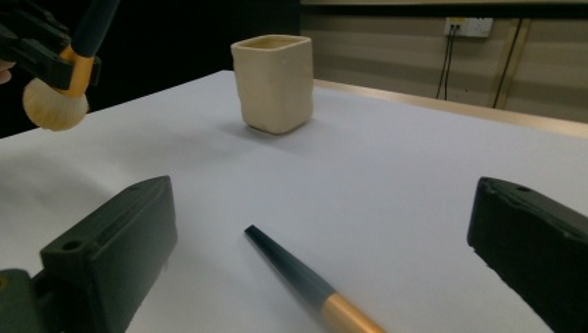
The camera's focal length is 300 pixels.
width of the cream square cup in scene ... 0.096 m.
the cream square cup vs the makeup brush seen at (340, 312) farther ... The cream square cup.
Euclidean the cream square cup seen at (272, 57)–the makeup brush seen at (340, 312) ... 0.267 m.
